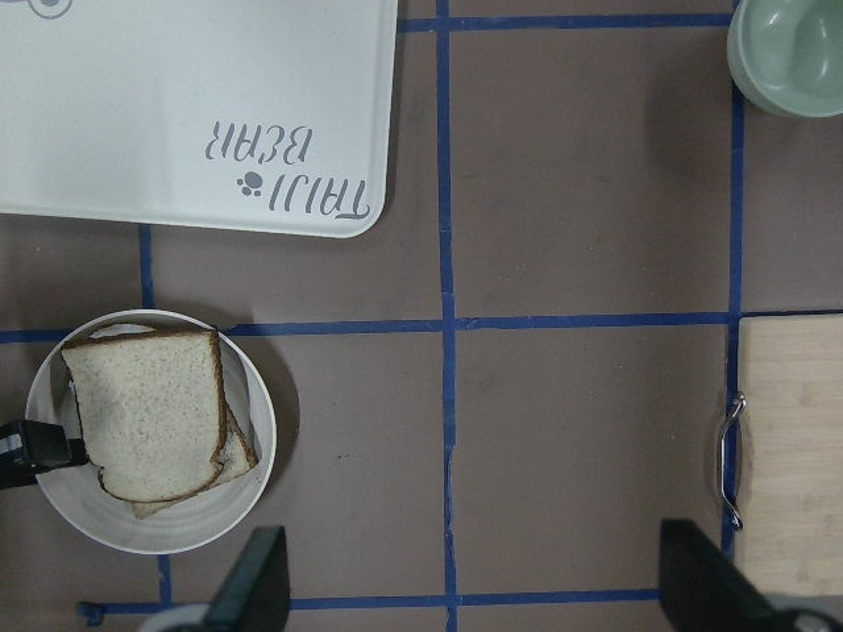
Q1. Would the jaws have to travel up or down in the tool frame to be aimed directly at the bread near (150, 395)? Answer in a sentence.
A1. In the gripper's own frame, the vertical direction toward the bread near (150, 395) is down.

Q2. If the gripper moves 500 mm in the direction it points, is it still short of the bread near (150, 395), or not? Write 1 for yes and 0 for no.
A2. 0

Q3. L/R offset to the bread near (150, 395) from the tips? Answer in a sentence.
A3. Centering the tool tip on the bread near (150, 395) calls for a sideways translation of 22.0 cm to the left.

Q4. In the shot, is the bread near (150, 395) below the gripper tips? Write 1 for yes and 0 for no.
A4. 0.

